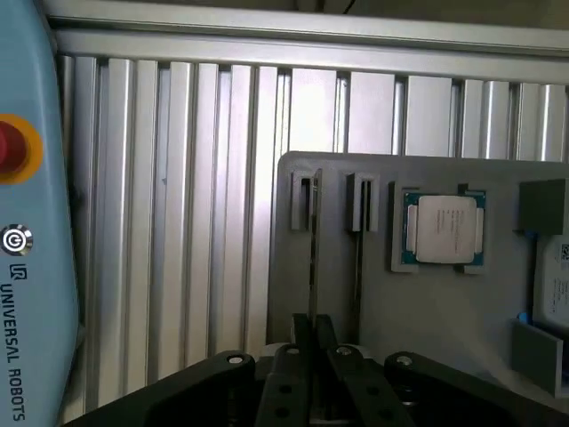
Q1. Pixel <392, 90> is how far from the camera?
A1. 237 mm

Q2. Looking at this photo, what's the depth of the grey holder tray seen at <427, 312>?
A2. 230 mm

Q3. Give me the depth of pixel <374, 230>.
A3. 206 mm

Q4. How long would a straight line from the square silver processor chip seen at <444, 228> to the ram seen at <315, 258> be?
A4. 82 mm

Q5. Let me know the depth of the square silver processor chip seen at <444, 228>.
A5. 216 mm

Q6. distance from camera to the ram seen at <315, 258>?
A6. 228 mm

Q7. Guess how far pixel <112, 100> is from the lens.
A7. 230 mm

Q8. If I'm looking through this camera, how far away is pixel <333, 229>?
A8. 227 mm

